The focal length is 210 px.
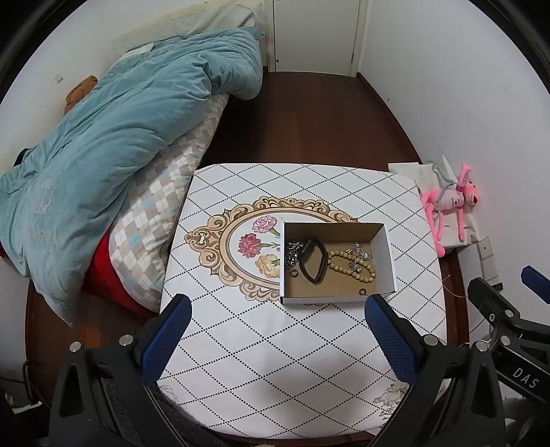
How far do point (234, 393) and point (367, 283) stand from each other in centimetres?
30.3

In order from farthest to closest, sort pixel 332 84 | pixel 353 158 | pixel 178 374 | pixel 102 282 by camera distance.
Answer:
pixel 332 84 → pixel 353 158 → pixel 102 282 → pixel 178 374

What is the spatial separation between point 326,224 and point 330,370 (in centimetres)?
24.6

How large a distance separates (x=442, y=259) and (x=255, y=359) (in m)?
0.99

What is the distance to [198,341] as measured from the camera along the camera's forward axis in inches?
12.30

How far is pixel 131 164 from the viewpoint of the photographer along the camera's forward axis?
0.36 metres

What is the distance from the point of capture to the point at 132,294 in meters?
0.38

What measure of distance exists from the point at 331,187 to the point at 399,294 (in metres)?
0.27

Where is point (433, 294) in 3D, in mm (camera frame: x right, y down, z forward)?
(322, 124, 332)

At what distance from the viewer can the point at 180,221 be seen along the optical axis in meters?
0.42

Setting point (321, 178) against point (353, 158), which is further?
point (353, 158)

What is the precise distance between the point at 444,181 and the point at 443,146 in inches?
9.64

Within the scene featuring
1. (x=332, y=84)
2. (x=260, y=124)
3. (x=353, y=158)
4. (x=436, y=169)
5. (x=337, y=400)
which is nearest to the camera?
(x=337, y=400)

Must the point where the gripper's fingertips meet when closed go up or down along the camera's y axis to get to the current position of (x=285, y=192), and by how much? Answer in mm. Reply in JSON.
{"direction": "up", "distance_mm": 123}

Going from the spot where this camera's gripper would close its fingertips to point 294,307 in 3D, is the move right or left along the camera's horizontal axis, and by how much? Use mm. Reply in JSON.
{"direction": "right", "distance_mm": 30}

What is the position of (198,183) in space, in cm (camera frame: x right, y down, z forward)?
(-18.6, -11.9, 46.6)

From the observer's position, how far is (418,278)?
35.1cm

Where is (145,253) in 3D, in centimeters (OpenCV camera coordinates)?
(-27.0, 4.1, 37.3)

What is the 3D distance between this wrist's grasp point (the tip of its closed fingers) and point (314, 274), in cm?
24.5

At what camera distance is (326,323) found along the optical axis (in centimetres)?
32.6

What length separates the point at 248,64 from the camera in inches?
33.03

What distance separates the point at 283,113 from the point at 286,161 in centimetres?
50.8

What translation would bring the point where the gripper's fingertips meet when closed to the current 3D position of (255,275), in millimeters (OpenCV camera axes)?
(-37, 39, 236)

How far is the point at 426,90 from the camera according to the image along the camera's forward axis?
0.76 meters

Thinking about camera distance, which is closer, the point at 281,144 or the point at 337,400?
the point at 337,400

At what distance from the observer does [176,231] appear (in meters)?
0.41

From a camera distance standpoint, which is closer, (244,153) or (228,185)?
(228,185)
